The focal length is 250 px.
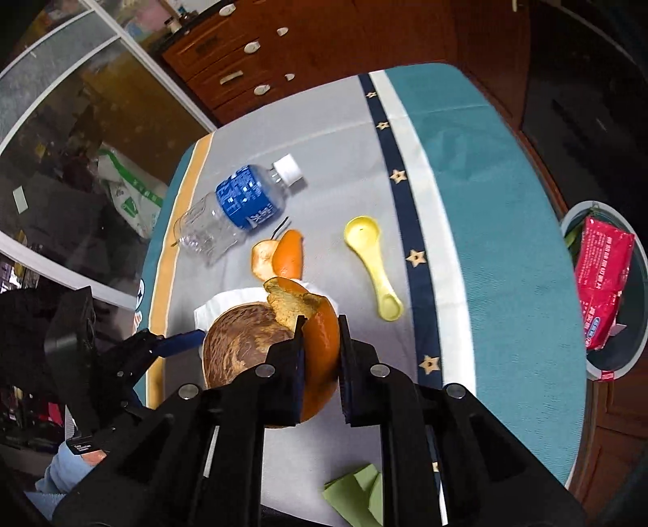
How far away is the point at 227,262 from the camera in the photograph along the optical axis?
11.40 inches

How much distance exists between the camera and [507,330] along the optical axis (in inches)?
6.06

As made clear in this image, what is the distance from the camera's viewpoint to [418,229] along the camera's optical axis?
215mm

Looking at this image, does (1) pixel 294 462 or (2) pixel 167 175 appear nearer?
(1) pixel 294 462

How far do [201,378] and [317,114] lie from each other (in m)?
0.394

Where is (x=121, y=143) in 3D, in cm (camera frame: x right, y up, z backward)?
(-76.7, 45.8, -64.8)

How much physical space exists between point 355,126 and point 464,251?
214 millimetres

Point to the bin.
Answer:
(607, 283)

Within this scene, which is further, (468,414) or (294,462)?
(294,462)

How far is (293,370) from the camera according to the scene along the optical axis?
0.082 m

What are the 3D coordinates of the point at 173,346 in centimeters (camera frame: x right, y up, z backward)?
(-14.7, -8.4, -20.8)

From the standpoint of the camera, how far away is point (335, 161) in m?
0.283

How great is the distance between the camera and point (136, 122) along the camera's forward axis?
2.254ft

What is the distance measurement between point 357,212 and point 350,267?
0.058 meters

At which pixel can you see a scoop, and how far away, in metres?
(376, 263), 0.209 metres

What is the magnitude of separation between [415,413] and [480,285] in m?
0.161

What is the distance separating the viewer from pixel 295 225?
269 mm

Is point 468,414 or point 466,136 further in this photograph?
point 466,136

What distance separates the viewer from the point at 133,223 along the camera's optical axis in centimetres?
92.7
